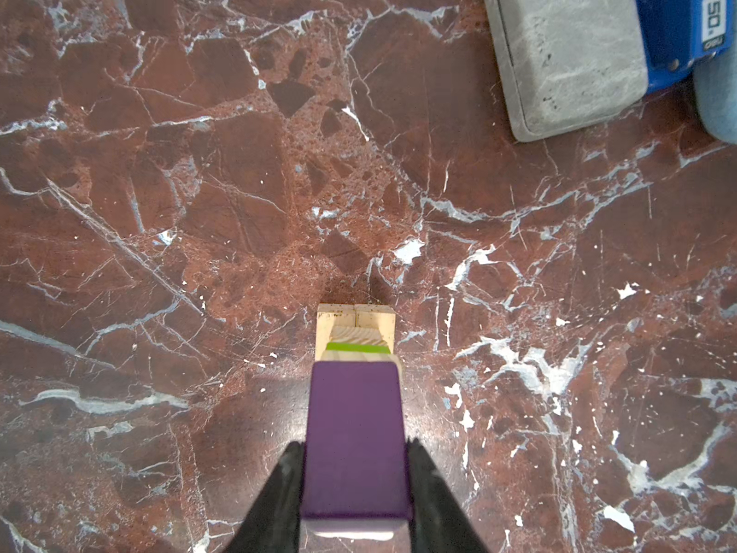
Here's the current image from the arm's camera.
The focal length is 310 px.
What distance separates the spot at pixel (350,432) from the camera (inches)?

3.5 in

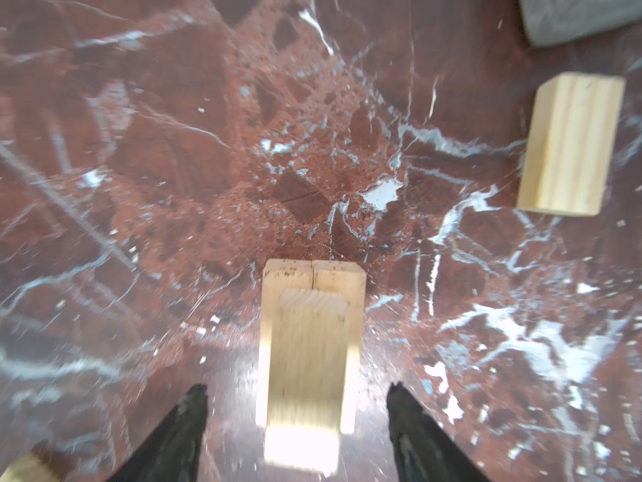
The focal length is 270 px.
What distance separates the spot at pixel (243,379) from the camera (inches)?

6.4 in

